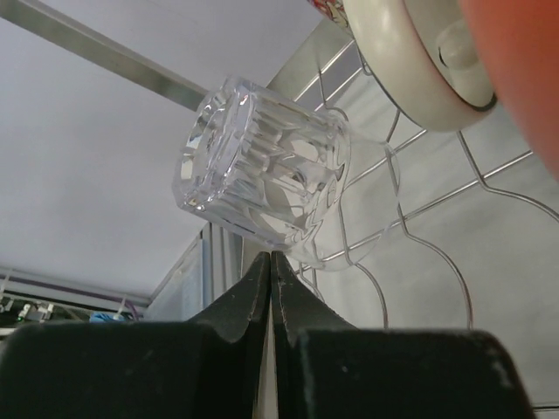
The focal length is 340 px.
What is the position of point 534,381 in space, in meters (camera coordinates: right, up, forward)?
(0.103, -0.068, 0.137)

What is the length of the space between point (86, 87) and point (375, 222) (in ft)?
1.029

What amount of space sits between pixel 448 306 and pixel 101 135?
0.381 metres

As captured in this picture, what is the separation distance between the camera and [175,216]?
0.492 m

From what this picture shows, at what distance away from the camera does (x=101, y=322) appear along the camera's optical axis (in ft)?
0.116

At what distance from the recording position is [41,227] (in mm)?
470

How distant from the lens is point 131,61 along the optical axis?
32.4 centimetres

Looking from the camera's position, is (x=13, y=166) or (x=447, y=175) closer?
(x=447, y=175)

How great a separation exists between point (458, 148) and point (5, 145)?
1.467ft

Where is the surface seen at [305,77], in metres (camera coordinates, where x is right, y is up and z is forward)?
(0.023, 0.121, 0.305)

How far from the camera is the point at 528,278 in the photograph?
0.493 ft

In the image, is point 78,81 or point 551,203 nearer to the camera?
point 551,203

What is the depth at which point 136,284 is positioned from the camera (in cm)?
59.0

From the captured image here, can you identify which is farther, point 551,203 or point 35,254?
point 35,254

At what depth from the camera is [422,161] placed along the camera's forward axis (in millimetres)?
220

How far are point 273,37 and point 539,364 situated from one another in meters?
0.328

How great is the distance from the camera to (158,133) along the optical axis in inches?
15.48

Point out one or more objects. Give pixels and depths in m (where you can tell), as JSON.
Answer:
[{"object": "dish rack", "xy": [419, 205], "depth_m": 0.211}, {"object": "clear glass", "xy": [262, 166]}]
